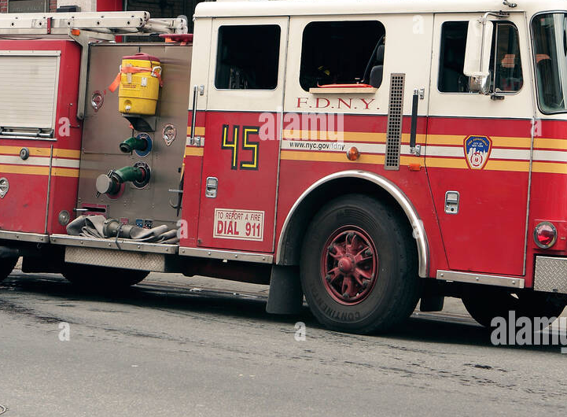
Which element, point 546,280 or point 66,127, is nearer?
point 546,280

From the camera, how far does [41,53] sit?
482 inches

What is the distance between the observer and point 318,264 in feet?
33.9

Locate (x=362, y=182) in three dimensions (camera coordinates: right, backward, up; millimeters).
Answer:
(658, -10178, 212)

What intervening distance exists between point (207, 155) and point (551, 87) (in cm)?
328

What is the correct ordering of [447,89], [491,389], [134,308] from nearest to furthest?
[491,389], [447,89], [134,308]

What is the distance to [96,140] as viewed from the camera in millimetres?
12129

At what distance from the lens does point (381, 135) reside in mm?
9990

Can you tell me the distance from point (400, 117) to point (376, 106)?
0.26m

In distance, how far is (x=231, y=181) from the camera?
35.6ft

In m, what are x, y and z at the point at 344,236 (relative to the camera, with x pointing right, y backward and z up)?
(0.51, -10.24, -0.23)

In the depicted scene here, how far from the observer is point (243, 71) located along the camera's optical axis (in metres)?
10.9

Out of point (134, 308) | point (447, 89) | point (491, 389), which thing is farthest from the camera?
point (134, 308)

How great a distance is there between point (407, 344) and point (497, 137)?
72.3 inches

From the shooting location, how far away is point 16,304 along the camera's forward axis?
39.0 feet

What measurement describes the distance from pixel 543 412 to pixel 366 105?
3529mm

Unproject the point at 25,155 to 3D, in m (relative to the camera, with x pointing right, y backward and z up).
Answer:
(-2.57, -12.26, 0.53)

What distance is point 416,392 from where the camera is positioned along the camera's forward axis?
26.0ft

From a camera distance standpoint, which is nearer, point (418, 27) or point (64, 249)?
point (418, 27)

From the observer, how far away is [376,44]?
10159 mm

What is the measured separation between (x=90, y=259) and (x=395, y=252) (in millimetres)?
3475

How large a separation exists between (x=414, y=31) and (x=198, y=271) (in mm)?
3089

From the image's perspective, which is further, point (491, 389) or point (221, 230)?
point (221, 230)
